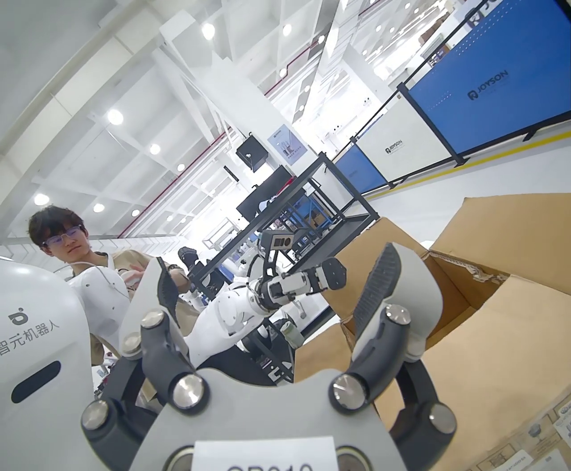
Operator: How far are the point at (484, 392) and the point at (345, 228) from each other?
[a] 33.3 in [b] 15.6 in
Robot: a
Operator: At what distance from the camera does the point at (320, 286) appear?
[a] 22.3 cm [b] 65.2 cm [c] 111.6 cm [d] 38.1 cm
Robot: d
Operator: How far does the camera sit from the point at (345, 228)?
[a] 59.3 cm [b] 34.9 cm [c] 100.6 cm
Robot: c
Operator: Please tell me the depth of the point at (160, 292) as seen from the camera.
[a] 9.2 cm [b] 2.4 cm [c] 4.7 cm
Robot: a
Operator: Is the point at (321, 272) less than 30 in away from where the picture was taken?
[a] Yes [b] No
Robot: a
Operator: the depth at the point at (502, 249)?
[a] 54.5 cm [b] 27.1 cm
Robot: b
